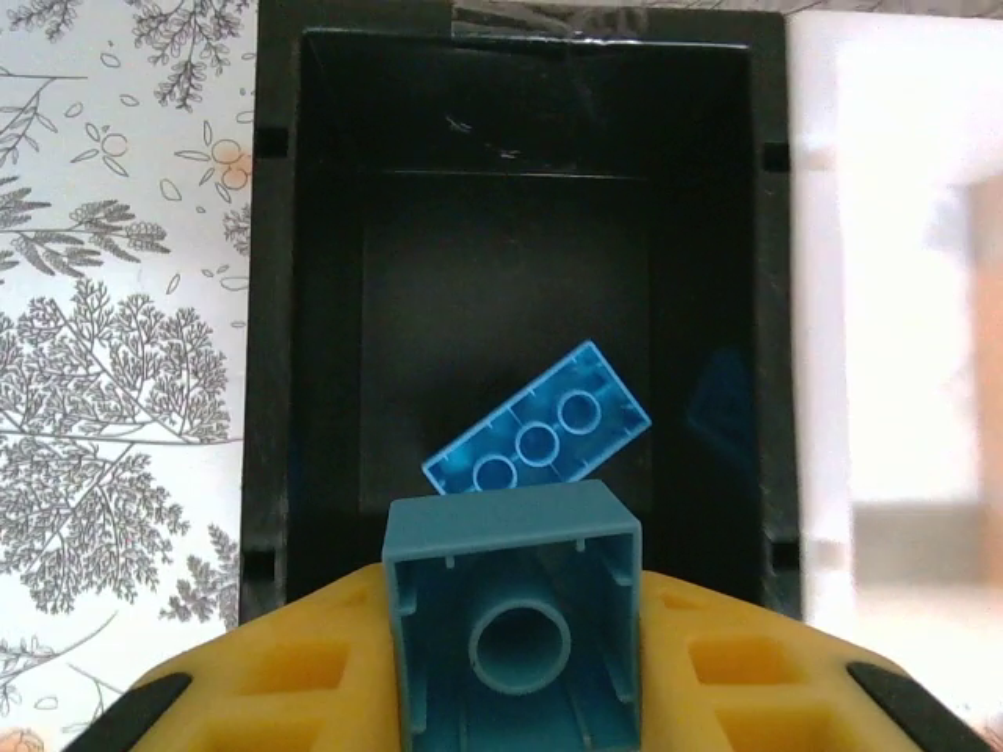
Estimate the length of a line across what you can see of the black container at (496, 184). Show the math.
Physical size ~ 11.7 cm
Edge pixels: (251, 310), (789, 310)
Apparent size = 789 - 251 = 538 px
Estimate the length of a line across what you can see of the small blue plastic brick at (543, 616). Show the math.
Physical size ~ 3.0 cm
Edge pixels: (391, 616), (638, 616)
Apparent size = 638 - 391 = 247 px
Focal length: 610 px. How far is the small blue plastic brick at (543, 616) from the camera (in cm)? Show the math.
Distance from the camera = focal length * physical size / apparent size = 610 * 3.0 / 247 = 7.4 cm
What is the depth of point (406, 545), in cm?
7.5
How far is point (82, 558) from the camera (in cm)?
19.8
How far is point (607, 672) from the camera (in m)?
0.082
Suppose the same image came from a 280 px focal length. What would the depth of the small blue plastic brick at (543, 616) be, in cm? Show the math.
Distance from the camera = focal length * physical size / apparent size = 280 * 3.0 / 247 = 3.4 cm
